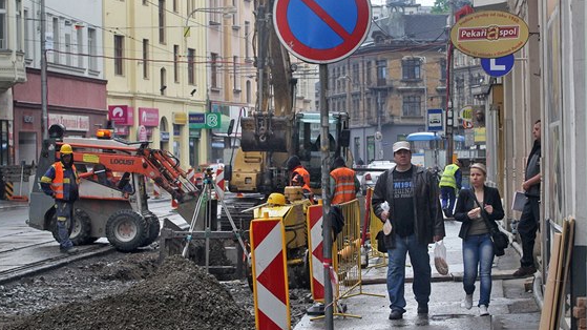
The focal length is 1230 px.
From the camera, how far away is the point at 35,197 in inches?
895

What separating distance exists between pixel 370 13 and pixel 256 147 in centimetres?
1701

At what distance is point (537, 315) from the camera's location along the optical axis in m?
11.8

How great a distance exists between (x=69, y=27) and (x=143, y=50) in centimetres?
790

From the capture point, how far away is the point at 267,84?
25.2 m

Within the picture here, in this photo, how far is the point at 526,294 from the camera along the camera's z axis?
1365 centimetres

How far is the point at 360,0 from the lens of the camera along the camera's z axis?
27.0 ft

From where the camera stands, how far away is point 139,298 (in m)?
12.1

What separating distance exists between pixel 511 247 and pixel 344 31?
11779 millimetres

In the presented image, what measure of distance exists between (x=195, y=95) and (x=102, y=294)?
2141 inches

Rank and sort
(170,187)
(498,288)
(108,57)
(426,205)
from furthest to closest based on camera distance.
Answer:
(108,57) → (170,187) → (498,288) → (426,205)

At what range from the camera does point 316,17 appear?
8.21 m

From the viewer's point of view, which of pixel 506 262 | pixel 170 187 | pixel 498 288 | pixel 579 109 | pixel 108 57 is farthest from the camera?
pixel 108 57

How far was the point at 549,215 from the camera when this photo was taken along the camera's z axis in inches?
465

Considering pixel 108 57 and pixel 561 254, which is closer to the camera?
pixel 561 254

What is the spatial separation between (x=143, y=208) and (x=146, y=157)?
984mm

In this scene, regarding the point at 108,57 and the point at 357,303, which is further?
the point at 108,57

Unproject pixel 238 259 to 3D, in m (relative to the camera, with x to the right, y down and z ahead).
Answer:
(-0.77, 1.33, 17.43)

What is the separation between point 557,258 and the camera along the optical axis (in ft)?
29.0

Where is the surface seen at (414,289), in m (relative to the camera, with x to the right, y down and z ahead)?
(1.22, 1.26, 12.47)

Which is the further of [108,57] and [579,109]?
[108,57]

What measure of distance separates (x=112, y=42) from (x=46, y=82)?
35.6ft

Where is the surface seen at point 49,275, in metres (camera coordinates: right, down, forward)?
(-3.55, 1.61, 17.92)
